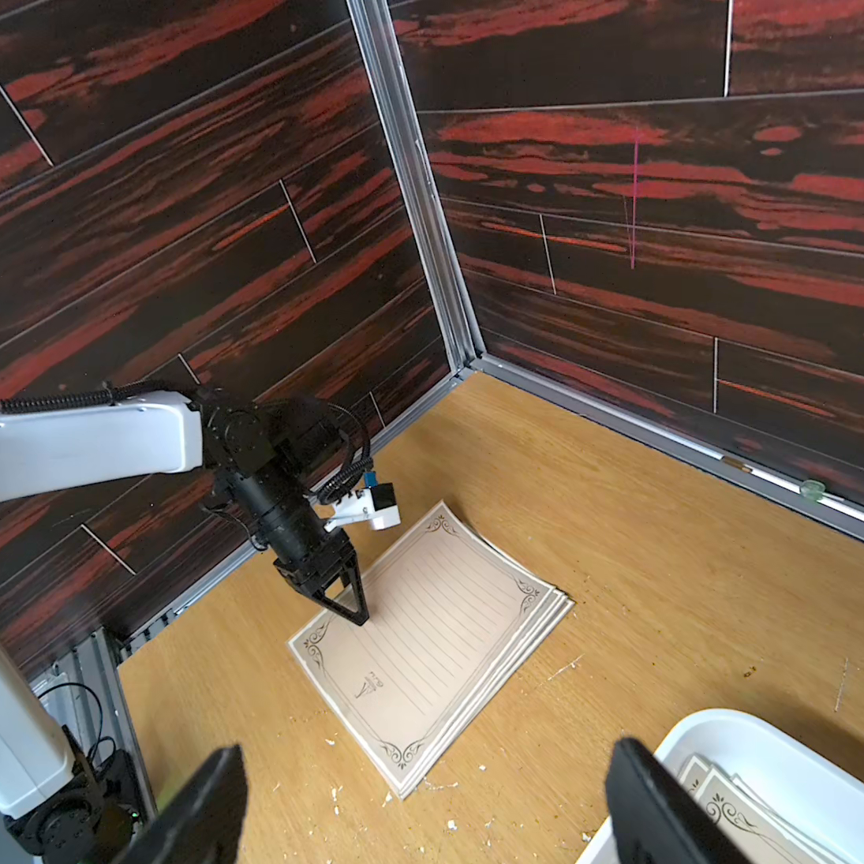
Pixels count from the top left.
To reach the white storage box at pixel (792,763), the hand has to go right.
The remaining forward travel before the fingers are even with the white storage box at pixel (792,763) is 0.197 m.
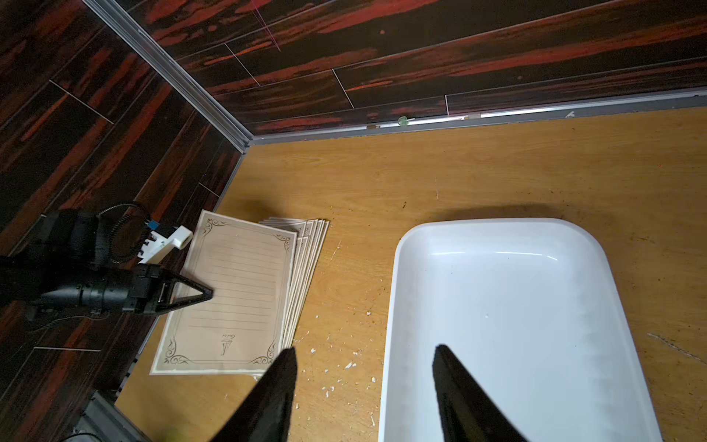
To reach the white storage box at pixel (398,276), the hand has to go right.
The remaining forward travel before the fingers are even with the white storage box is 0.232 m.
